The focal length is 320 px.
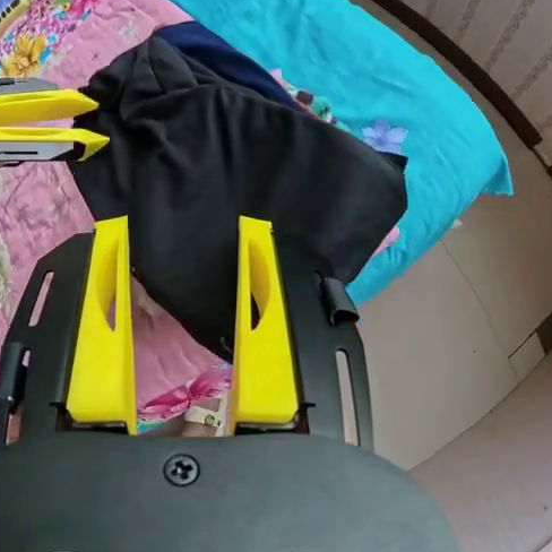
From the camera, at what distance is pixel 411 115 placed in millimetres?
512

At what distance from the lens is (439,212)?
1.759ft

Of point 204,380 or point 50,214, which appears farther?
point 204,380

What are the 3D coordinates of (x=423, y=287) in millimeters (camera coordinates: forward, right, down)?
(1063, 510, 53)

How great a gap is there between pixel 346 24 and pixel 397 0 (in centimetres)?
85.5

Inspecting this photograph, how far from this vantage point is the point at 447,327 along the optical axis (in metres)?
1.070

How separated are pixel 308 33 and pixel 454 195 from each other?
1.322 ft

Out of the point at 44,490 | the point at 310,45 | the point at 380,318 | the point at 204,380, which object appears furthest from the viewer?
the point at 380,318

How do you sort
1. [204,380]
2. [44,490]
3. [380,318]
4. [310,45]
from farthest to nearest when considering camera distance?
[380,318], [204,380], [310,45], [44,490]

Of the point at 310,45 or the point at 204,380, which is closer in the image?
the point at 310,45

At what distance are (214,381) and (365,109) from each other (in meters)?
0.646

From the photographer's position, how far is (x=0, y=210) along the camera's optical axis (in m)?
0.534

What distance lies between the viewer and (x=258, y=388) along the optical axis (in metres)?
0.071

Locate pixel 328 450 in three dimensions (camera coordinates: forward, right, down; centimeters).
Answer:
(5.6, 1.1, 3.3)

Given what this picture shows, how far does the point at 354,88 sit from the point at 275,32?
0.630 feet

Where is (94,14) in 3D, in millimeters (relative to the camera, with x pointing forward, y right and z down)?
(524, -427, -668)

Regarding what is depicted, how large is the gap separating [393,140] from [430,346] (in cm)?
81.0

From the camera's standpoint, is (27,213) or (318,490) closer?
(318,490)

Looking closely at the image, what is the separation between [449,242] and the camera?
1.048 metres

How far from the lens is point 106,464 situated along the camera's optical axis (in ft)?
0.147

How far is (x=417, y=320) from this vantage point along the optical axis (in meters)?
1.074

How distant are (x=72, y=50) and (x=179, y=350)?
0.795 m

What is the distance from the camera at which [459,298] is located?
3.482 feet
